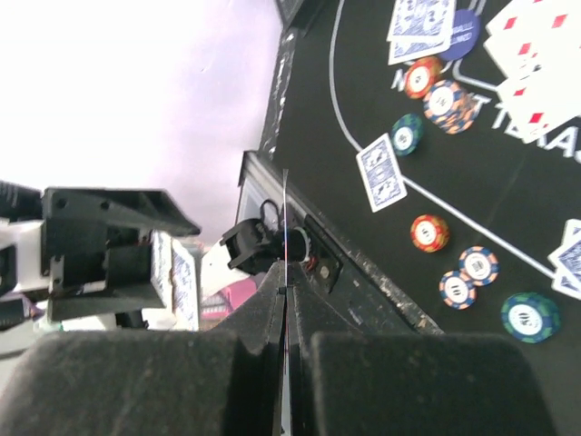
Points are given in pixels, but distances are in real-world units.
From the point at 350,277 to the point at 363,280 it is 3 cm.
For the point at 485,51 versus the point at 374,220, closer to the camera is the point at 485,51.
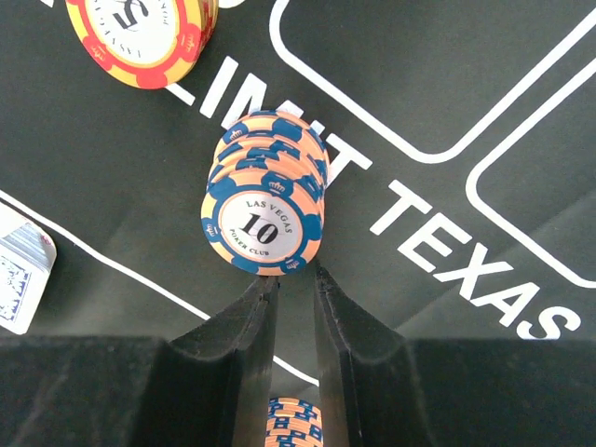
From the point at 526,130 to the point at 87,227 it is 18 cm.
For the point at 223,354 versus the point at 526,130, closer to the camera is the point at 223,354.
